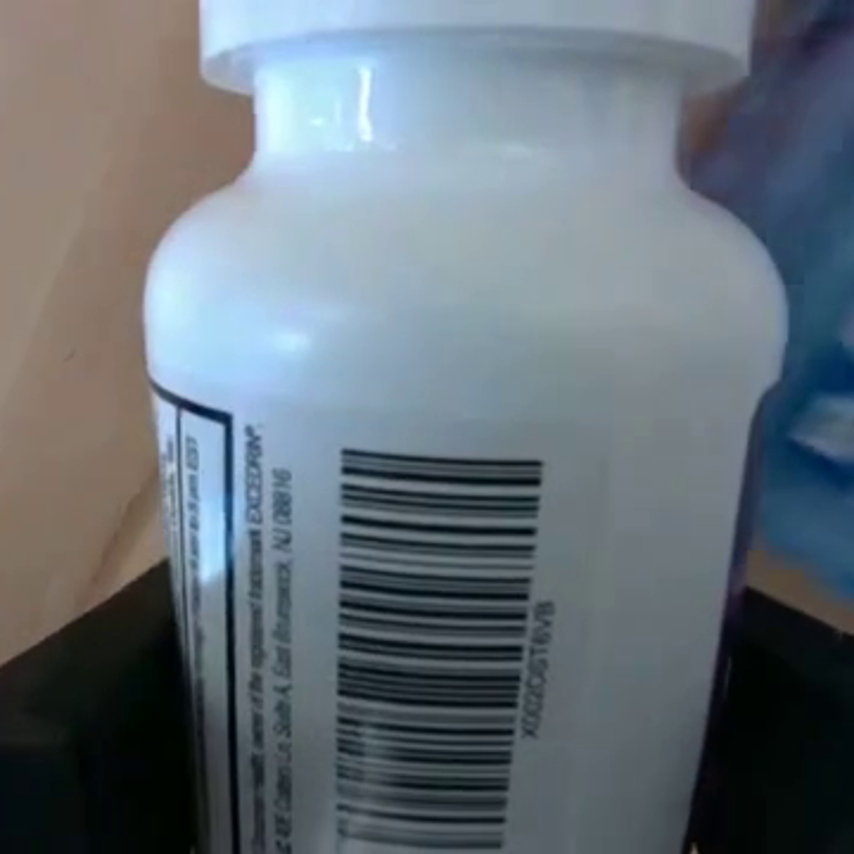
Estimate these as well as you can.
Looking through the gripper camera, what's the vertical distance between the gripper's aim line and the white pill bottle in millimetres? Positive means up.
+37
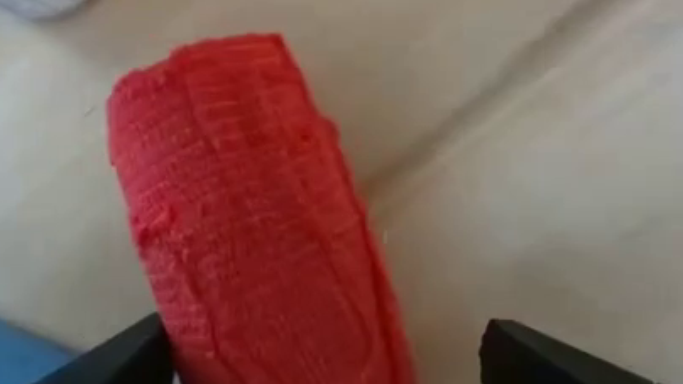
Looking through the gripper camera, what's the vertical distance between the gripper's aim line and the red bandage roll in millimetres? Use signs: + is up.
+21
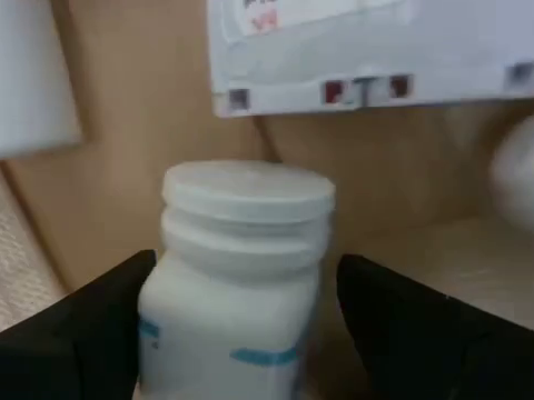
Looking through the gripper camera, what's the vertical distance between the gripper's aim line and the white pill bottle in millimetres? Use signs: + is up.
+22
